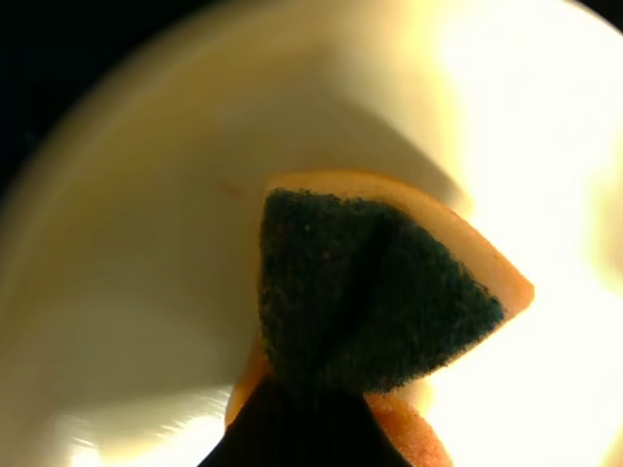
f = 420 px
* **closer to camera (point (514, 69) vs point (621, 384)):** Point (514, 69)
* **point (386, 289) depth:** 86 mm
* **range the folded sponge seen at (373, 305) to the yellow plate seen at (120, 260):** 53 mm
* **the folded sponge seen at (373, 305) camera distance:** 85 mm
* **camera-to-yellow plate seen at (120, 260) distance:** 86 mm
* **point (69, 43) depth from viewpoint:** 79 mm
